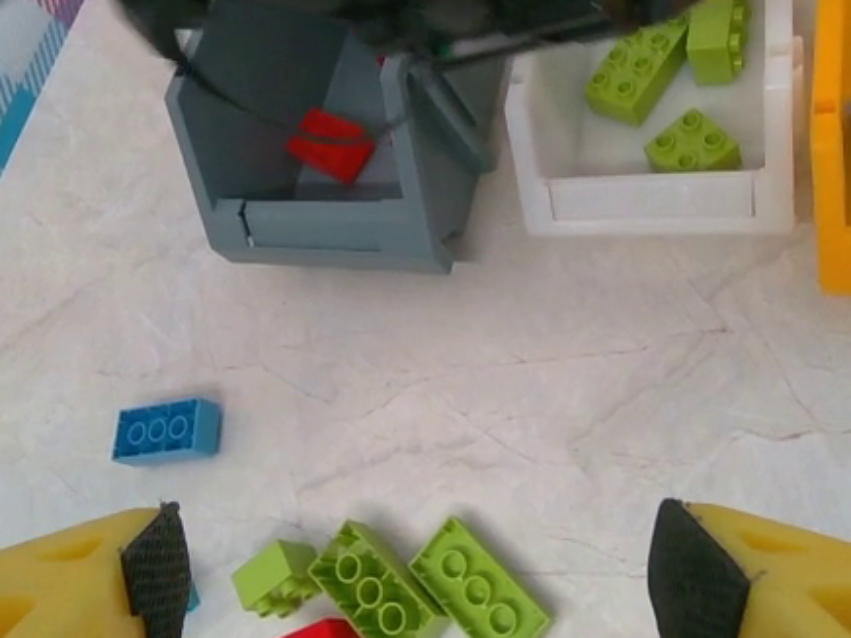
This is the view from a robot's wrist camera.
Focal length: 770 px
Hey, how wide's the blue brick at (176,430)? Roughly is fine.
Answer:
34 mm
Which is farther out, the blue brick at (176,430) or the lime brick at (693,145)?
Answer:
the blue brick
